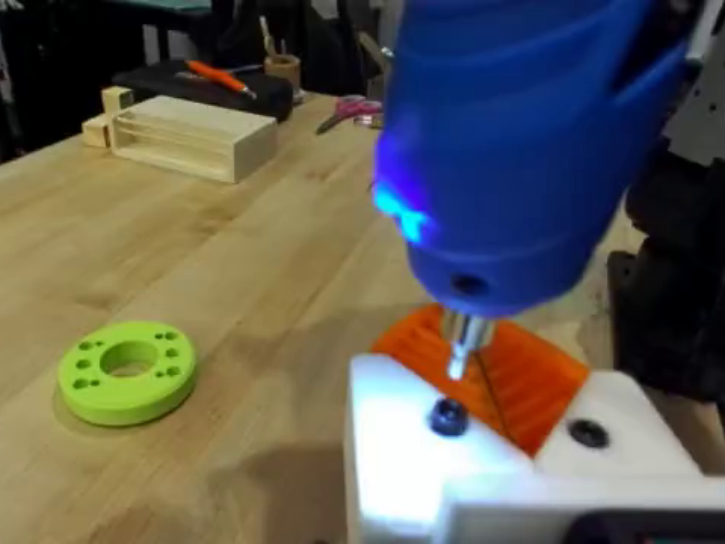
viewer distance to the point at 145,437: 33.6 cm
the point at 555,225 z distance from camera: 9.2 cm
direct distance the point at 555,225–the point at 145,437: 31.6 cm
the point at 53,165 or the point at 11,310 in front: the point at 11,310
